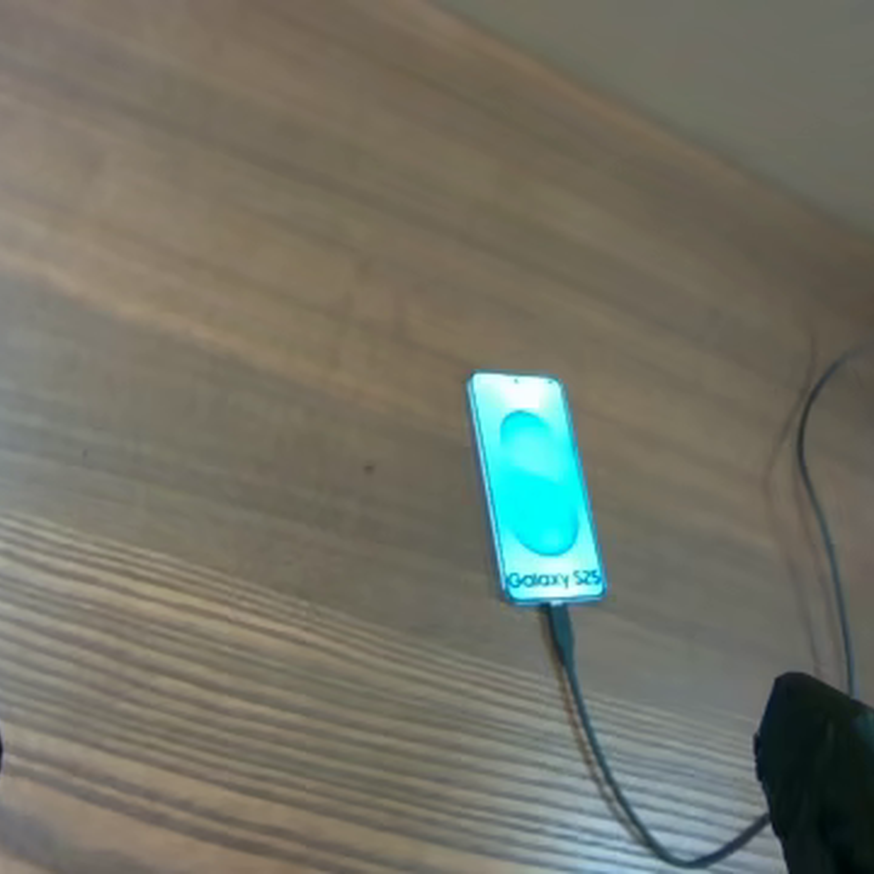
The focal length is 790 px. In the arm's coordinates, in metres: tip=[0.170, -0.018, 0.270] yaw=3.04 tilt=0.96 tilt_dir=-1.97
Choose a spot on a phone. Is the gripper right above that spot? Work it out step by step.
Phone: pixel (520, 423)
Going straight down, the gripper lands at: (119, 780)
Error right in the picture ≈ 0.212 m
Error up in the picture ≈ 0.211 m
Picture right, in the arm's axes = (cos(yaw), sin(yaw)) = (cos(3.04), sin(3.04)) = (-0.995, 0.101)
Picture up, in the arm's axes = (-sin(yaw), cos(yaw)) = (-0.101, -0.995)
Move = error right × picture right + error up × picture up = 0.212 × (-0.995, 0.101) + 0.211 × (-0.101, -0.995) = (-0.232, -0.189) m
New position = tip + move = (0.170, -0.018) + (-0.232, -0.189) = (-0.062, -0.207) m
Length of the move = √((-0.232)² + (-0.189)²) = 0.299 m
Lined up (within 0.02 m)? 0.299 ≥ 0.02, so no
